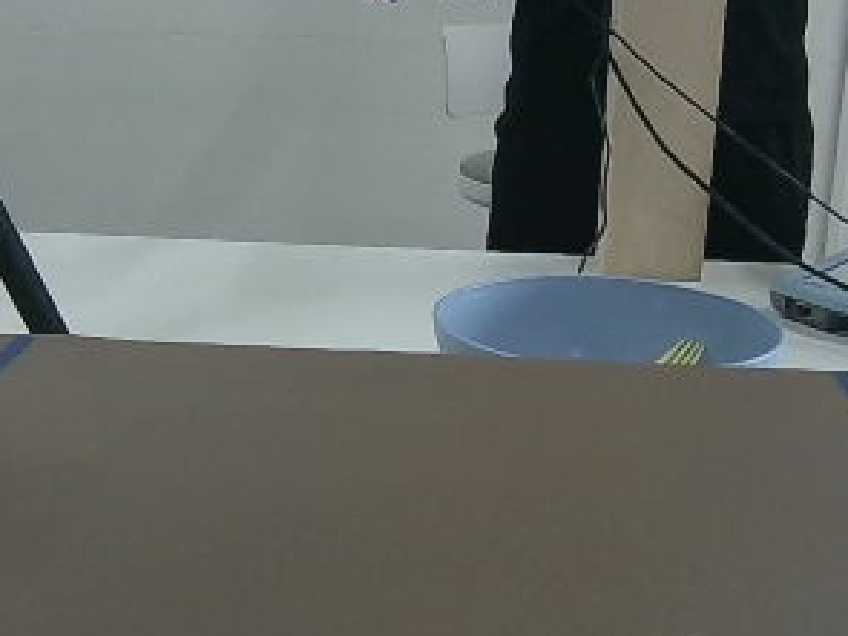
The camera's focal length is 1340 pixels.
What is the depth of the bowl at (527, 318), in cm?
76.3
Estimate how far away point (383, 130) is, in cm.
249.7
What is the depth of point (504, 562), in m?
0.45
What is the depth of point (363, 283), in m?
1.19
